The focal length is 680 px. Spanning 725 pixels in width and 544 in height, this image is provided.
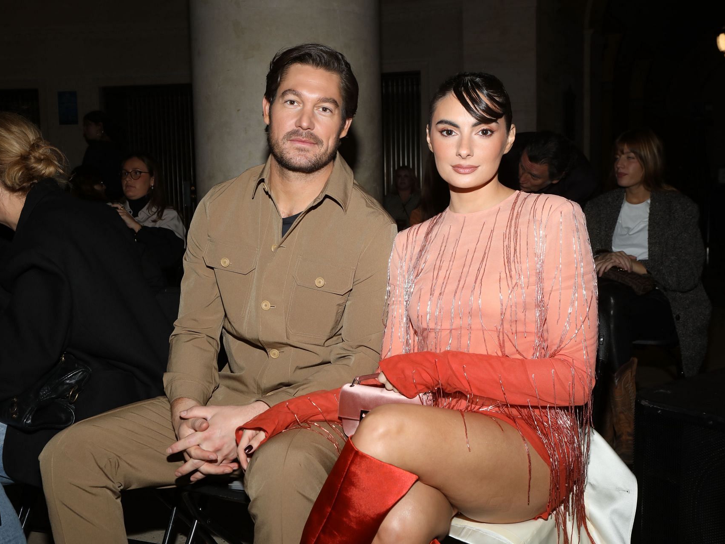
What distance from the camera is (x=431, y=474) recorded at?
1.57m

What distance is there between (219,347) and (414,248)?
80cm

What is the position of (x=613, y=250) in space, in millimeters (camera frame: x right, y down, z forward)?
(1480, -126, 3984)

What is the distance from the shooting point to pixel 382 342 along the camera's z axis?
219 centimetres

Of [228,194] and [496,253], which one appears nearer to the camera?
[496,253]

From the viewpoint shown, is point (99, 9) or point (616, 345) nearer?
point (616, 345)

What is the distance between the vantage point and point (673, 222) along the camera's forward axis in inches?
144

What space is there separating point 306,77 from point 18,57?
384 inches

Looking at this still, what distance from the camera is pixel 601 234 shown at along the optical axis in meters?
3.99

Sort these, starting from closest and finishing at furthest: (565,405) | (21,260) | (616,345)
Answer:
(565,405), (21,260), (616,345)

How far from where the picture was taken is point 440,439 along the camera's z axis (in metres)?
1.57

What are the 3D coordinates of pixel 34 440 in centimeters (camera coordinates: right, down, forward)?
(-100, 51, 209)

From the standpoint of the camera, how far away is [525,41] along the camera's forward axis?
25.4 feet

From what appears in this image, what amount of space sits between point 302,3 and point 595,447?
252cm

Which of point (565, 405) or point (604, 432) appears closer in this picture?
point (565, 405)

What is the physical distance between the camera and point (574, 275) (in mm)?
1815

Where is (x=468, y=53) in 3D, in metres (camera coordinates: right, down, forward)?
(1.26, -2.60, 8.10)

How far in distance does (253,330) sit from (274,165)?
593 mm

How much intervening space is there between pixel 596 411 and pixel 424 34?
7.72 metres

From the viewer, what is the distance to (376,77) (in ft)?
11.9

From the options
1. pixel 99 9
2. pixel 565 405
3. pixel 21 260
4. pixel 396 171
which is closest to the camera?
pixel 565 405

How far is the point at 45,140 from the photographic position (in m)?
2.54

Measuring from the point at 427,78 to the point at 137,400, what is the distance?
304 inches
